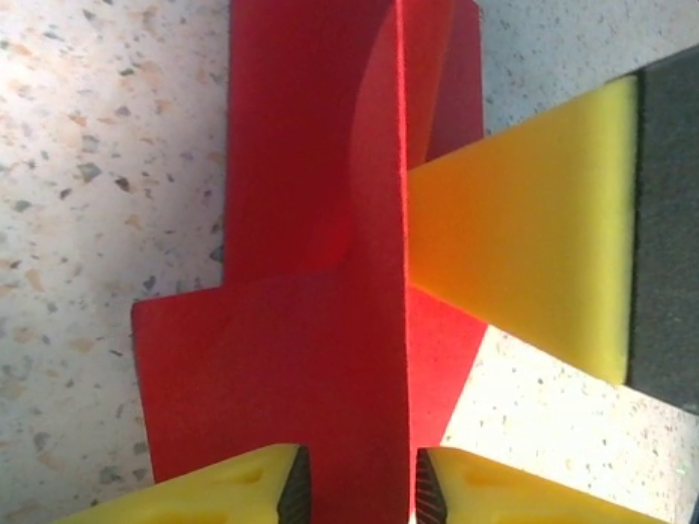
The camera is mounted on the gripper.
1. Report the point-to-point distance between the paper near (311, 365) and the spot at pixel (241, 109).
about 51 millimeters
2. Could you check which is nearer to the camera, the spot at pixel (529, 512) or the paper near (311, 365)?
the spot at pixel (529, 512)
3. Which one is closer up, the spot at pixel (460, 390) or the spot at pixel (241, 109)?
the spot at pixel (241, 109)
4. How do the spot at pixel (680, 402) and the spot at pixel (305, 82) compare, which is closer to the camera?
the spot at pixel (680, 402)
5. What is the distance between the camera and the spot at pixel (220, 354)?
about 98 millimeters
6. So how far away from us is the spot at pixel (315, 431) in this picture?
about 92 millimeters
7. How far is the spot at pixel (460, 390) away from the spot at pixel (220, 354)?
about 81 millimeters
